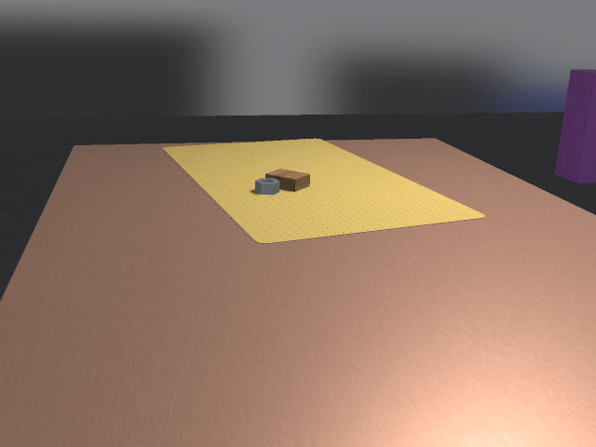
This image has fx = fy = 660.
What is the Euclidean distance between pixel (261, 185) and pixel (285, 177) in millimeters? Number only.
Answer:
55
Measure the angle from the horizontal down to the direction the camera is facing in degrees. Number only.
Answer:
19
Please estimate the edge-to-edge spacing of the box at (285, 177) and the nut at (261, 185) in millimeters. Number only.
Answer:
8
